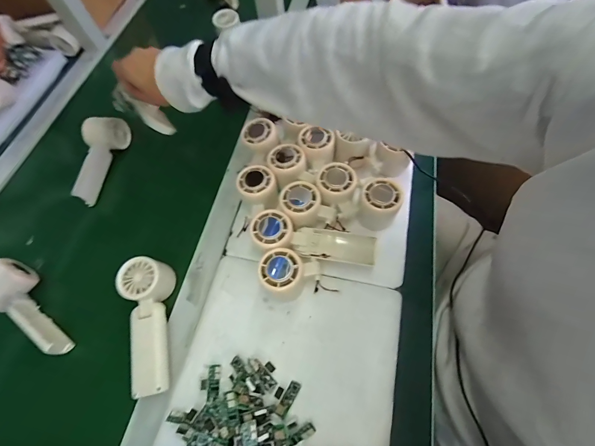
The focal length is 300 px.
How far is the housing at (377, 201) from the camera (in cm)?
42.7
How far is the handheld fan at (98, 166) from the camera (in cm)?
52.5
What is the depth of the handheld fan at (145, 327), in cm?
38.1
